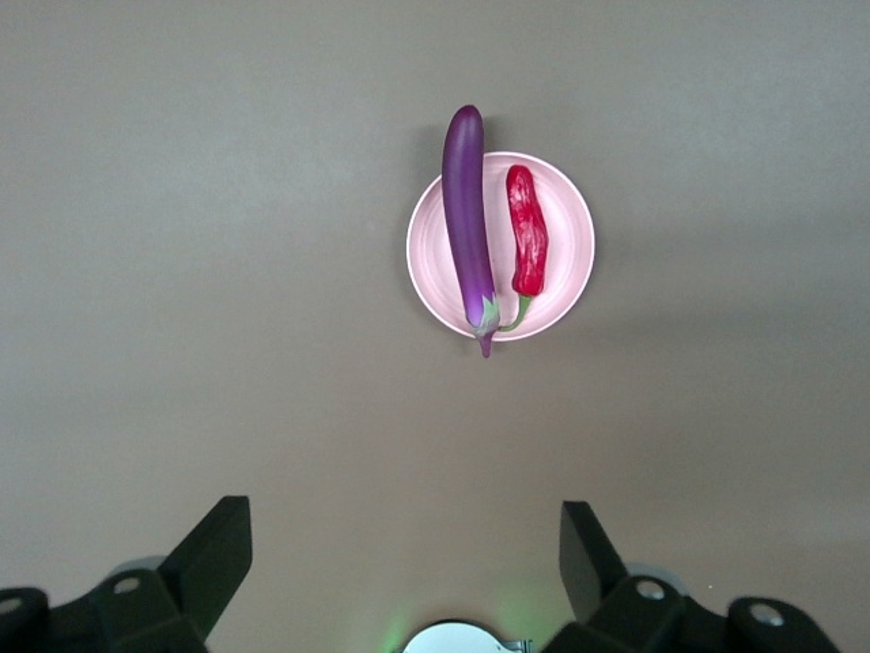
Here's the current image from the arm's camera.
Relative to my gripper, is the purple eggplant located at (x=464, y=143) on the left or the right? Right.
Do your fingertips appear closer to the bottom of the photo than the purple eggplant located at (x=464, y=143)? Yes.
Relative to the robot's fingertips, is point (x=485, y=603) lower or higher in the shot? Lower.
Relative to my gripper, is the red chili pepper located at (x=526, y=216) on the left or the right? Right.
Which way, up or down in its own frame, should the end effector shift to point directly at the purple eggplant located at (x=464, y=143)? Up.
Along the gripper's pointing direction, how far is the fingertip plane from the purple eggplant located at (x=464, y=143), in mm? 349 millimetres.
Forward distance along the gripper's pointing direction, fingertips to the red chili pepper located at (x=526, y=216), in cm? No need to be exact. 39 centimetres.
